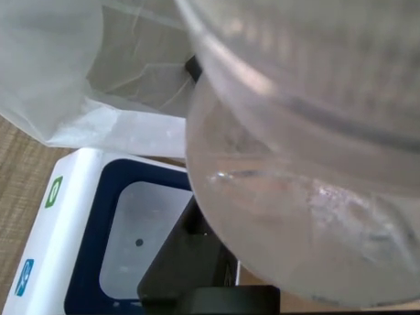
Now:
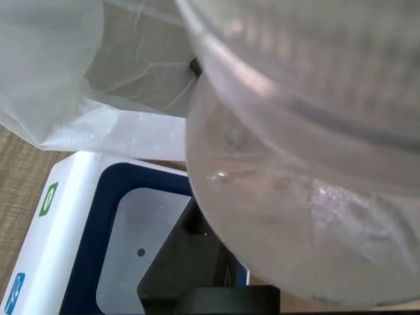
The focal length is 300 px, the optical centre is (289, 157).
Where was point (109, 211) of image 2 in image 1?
[110, 204]
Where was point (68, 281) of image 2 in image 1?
[73, 267]
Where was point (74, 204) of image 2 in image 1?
[78, 197]
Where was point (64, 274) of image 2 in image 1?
[70, 260]
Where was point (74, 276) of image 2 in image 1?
[79, 262]
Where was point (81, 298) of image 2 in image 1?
[86, 282]
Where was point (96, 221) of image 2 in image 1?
[98, 212]
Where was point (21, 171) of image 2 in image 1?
[27, 166]
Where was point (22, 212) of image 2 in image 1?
[28, 205]
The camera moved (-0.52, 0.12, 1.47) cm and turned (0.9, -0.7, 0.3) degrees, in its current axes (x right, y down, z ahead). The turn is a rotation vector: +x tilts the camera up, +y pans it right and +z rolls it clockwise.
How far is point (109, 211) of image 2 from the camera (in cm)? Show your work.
Match in image 1: (110, 204)
Lens distortion: small
Corrected for the turn = (110, 204) rotated by (-0.9, 0.7, -0.3) degrees = (115, 209)
Shift in x = 115 − 109 = 6 px, too small to triangulate
Estimated depth ≈ 18.1 cm
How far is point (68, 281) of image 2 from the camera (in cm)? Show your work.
Match in image 1: (73, 267)
Lens distortion: small
Corrected for the turn = (73, 267) rotated by (-0.9, 0.7, -0.3) degrees = (78, 273)
Shift in x = 78 − 68 = 10 px
Pixels from centre = 78 − 289 = -211 px
Depth = (focal length × move right − pixels from centre × move ahead) ÷ shift = (300 × (-0.52) − (-211) × 1.47) ÷ 10 = (-156 − (-310.17)) ÷ 10 = 154.17 ÷ 10 = 15.4 cm
